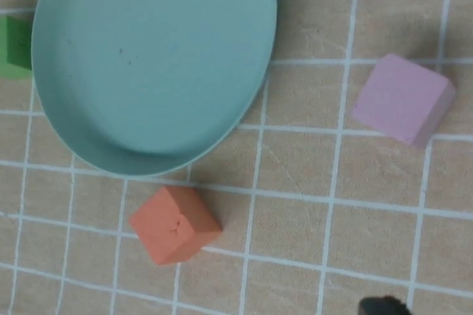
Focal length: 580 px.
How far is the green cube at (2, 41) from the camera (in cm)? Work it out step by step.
Actual size ≈ 4.4 cm
Edges: (2, 16), (2, 77)
Size in pixels = 77 - 16 = 61 px
Distance = focal length × actual size / size in pixels = 580 × 4.4 / 61 = 41.8 cm
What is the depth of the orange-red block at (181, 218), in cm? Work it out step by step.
Actual size ≈ 4.6 cm
Edges: (143, 245), (203, 203)
Size in pixels = √((203 - 143)² + (245 - 203)²) = 73 px
Distance = focal length × actual size / size in pixels = 580 × 4.6 / 73 = 36.5 cm
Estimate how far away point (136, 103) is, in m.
0.404
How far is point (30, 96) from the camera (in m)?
0.452
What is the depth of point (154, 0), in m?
0.396
